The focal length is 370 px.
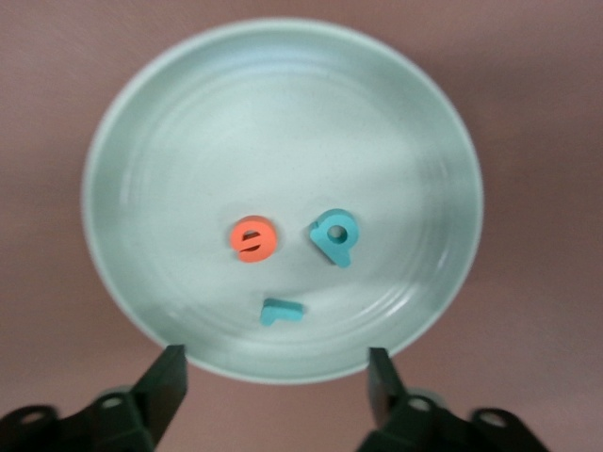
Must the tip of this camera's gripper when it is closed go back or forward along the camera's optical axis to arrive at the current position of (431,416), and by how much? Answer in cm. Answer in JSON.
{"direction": "back", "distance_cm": 6.1}

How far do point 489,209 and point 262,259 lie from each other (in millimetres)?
134

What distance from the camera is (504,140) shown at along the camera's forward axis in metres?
0.19

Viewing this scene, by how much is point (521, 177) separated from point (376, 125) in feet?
0.29

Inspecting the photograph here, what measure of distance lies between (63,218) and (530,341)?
12.22 inches

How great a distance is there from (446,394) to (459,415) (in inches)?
1.12

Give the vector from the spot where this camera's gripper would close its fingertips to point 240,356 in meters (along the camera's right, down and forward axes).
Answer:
(-0.029, 0.022, 0.067)

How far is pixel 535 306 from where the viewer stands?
0.784ft

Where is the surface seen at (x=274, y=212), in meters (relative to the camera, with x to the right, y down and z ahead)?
(-0.016, -0.008, 0.204)

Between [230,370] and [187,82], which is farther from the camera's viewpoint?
[230,370]

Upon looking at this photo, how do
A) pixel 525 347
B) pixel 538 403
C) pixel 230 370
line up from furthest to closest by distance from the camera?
pixel 538 403 → pixel 525 347 → pixel 230 370

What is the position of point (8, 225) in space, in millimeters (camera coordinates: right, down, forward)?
(-170, -1, 207)

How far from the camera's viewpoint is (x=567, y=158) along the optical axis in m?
0.20

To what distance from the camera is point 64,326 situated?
0.24 metres

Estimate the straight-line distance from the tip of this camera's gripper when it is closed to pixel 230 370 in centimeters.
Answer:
7.6

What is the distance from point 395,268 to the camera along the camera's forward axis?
218 mm

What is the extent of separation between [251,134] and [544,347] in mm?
246

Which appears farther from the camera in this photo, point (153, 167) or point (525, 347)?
point (525, 347)

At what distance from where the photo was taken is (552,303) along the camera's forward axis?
0.24m

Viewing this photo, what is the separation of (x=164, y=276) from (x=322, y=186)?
10.6 cm

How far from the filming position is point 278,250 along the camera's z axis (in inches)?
8.41

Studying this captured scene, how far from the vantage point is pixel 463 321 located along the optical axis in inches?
9.58

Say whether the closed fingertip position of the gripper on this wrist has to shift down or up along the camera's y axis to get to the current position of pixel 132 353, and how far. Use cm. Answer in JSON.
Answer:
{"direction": "down", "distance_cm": 2.7}

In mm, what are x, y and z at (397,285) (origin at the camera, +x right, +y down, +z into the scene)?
(56, 35, 220)

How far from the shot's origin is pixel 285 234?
21.0 cm

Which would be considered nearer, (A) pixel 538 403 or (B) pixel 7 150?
(B) pixel 7 150

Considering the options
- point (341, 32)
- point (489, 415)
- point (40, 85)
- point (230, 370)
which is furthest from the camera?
point (230, 370)
